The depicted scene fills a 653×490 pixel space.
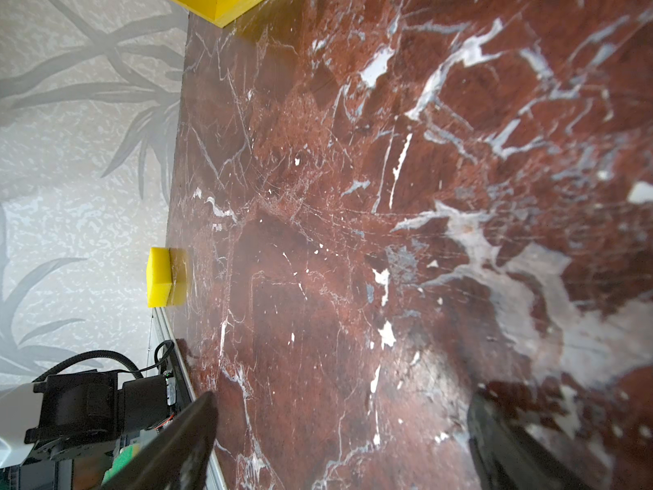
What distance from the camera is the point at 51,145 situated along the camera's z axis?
52.2 centimetres

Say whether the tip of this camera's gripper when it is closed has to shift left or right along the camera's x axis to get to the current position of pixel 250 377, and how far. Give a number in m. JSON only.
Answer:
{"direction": "left", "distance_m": 0.068}

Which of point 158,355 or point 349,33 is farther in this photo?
point 158,355

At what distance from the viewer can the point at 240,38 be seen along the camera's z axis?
0.996 ft

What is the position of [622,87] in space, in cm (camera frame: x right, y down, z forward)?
(7.8, -3.9, 6.9)

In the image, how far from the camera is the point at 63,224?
0.556 metres

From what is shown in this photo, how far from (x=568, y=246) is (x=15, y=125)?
29.46 inches

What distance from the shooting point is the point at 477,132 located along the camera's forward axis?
0.099 meters

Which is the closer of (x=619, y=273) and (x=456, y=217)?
(x=619, y=273)

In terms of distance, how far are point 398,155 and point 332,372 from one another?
0.114 m

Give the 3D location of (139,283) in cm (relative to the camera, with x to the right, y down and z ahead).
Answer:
(-42.3, 8.2, 65.0)

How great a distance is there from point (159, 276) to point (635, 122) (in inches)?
23.51

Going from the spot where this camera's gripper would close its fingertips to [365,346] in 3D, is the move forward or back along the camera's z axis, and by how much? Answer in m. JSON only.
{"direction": "forward", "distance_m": 0.043}

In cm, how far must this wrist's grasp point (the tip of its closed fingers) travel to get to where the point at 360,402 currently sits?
5.0

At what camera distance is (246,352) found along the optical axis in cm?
24.8

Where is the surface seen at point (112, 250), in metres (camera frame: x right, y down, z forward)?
(-0.451, 0.010, 0.608)

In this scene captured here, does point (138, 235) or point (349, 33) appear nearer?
point (349, 33)

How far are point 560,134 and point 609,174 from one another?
17 mm

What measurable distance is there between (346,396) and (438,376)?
5.9 cm

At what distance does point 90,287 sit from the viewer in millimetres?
603

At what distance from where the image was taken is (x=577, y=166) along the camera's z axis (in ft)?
0.249

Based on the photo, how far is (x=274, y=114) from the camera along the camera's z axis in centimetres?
22.9

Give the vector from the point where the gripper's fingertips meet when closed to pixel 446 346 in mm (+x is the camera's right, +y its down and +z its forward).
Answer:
(42, -15, 9)

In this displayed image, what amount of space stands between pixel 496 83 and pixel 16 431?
473 millimetres

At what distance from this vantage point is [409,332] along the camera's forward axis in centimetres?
11.7

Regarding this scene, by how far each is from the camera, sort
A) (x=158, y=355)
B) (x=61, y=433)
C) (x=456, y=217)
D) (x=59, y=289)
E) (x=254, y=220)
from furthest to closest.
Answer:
(x=59, y=289) → (x=158, y=355) → (x=61, y=433) → (x=254, y=220) → (x=456, y=217)

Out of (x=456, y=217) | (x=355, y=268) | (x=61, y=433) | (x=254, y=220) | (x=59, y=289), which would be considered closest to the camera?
(x=456, y=217)
